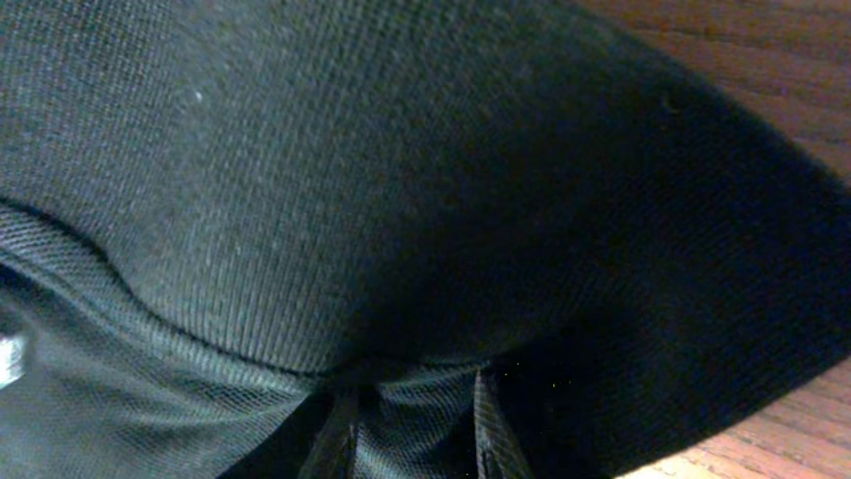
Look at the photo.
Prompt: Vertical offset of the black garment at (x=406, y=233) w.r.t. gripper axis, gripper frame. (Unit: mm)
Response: Up: 37 millimetres.

